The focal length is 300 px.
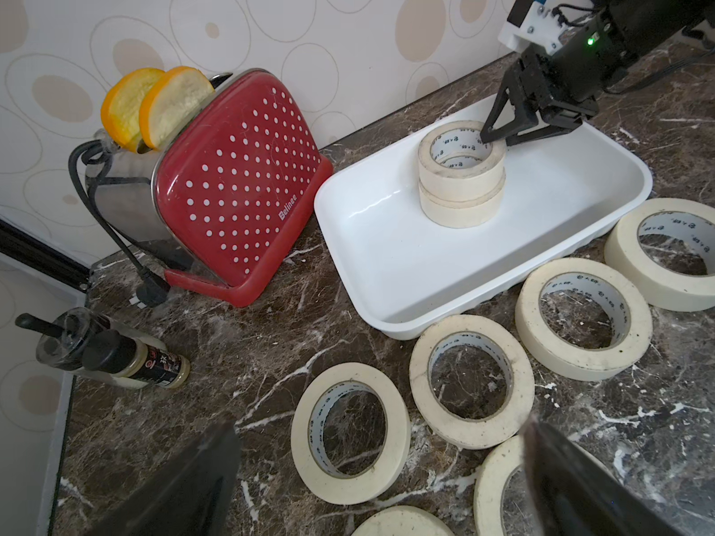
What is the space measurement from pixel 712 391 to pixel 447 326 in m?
0.242

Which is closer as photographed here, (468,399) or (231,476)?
(231,476)

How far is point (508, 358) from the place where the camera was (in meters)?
0.280

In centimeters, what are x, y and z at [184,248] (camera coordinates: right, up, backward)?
(-19.4, 2.1, -35.6)

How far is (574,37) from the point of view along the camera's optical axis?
0.279 m

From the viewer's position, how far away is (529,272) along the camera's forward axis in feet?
1.039

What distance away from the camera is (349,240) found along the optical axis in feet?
1.466

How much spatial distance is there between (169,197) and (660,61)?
0.769 meters

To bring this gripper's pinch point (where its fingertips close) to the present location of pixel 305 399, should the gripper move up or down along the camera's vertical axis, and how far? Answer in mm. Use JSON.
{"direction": "down", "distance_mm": 76}

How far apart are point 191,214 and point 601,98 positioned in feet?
2.072

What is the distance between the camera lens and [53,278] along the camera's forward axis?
58.2 cm

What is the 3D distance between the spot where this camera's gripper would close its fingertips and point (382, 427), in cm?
24.5

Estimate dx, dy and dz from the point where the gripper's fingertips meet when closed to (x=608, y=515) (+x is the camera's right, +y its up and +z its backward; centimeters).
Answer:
(4.4, 0.2, 3.7)

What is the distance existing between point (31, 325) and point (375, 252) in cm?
37.0

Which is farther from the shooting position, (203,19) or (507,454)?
(203,19)

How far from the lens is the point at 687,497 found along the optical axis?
0.734ft

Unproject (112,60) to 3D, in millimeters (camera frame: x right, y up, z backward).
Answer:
(-337, 270, -444)

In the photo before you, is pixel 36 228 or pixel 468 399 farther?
pixel 36 228

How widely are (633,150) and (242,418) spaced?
621 mm

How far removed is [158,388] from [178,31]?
46.4 centimetres

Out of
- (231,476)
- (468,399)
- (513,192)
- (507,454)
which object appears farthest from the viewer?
(513,192)

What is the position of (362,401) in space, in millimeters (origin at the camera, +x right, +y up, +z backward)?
(6, -138, -333)

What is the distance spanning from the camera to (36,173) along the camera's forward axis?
1.639 ft

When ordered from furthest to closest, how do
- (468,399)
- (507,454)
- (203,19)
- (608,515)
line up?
(203,19) → (468,399) → (507,454) → (608,515)

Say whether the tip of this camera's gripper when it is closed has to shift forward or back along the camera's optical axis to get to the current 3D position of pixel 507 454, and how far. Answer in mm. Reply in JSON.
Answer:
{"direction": "forward", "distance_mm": 149}

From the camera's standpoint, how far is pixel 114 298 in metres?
0.531

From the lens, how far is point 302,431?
301 mm
